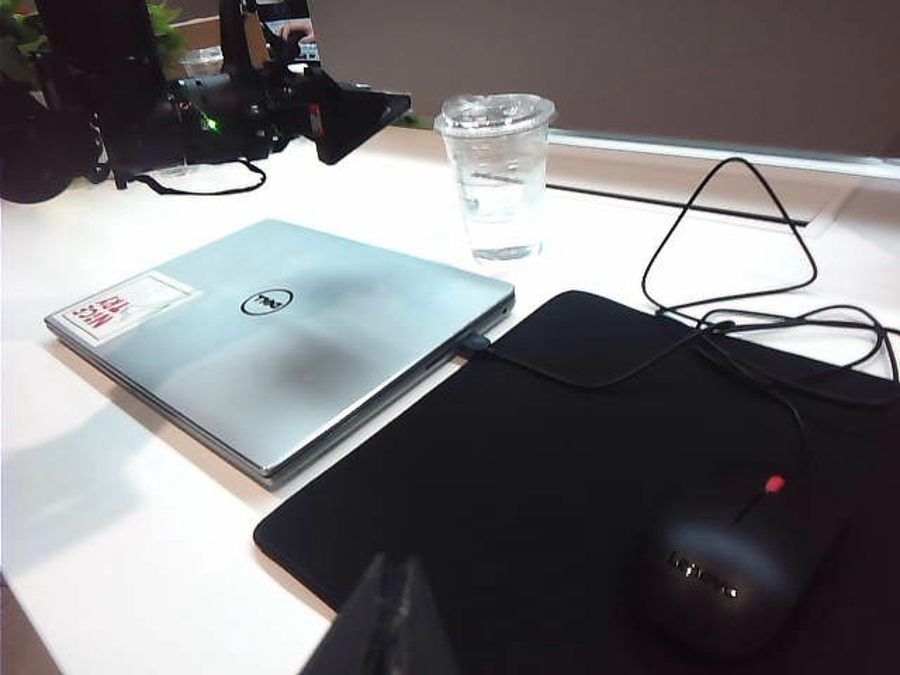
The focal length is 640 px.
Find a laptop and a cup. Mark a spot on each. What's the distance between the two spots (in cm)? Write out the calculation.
Laptop: pixel (270, 338), depth ≈ 44.4 cm
Cup: pixel (495, 132), depth ≈ 47.5 cm
Offset in the image plane ≈ 21.9 cm
Depth offset = 47.5 - 44.4 = 3.1 cm
Total distance = √(offset in the image plane² + depth offset²) = √(21.9² + 3.1²) = 22.1 cm
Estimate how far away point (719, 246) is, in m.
0.523
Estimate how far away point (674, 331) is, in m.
0.419
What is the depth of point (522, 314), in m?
0.471
